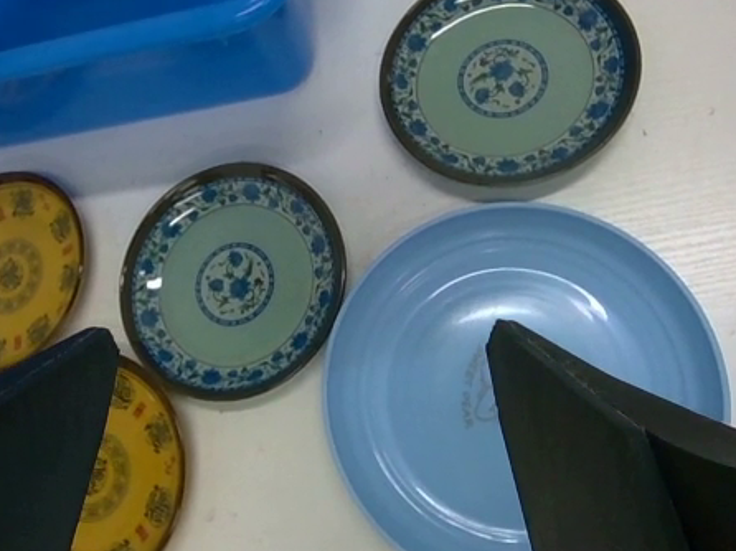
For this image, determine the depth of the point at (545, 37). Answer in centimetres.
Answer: 41.9 cm.
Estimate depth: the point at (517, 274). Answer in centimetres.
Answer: 38.6 cm.
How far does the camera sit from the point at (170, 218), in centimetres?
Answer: 43.7 cm.
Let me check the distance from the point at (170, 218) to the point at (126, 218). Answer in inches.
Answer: 1.6 in.
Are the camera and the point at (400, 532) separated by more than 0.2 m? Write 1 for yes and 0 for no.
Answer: 1
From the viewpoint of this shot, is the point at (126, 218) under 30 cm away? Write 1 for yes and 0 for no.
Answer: 0
